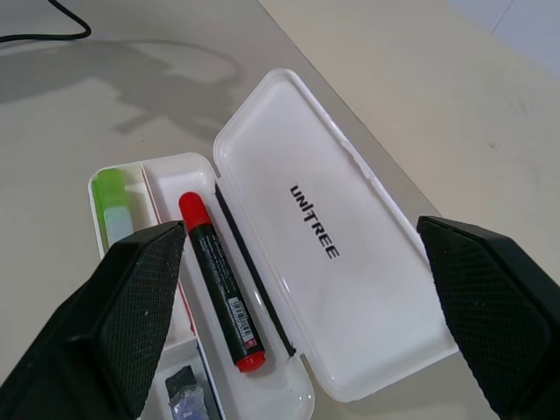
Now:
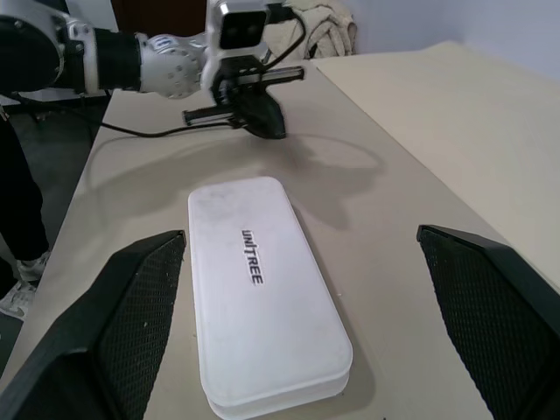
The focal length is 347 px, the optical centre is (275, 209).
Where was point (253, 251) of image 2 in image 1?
hidden
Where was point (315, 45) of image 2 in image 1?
out of view
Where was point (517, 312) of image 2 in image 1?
on the gripper
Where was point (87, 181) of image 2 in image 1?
out of view
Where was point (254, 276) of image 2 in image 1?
hidden
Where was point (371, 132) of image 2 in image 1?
hidden
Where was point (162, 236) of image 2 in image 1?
on the gripper
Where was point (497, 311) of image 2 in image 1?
on the gripper
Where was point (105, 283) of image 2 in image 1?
on the gripper
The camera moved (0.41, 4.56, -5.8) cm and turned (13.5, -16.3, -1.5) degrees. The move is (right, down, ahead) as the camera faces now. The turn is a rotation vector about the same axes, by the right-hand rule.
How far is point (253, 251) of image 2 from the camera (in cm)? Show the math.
Match in image 1: hidden, so can't triangulate
Depth by eye: about 25.7 cm
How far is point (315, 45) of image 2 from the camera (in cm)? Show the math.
Match in image 1: out of view, so can't triangulate
Depth by eye: about 107.9 cm
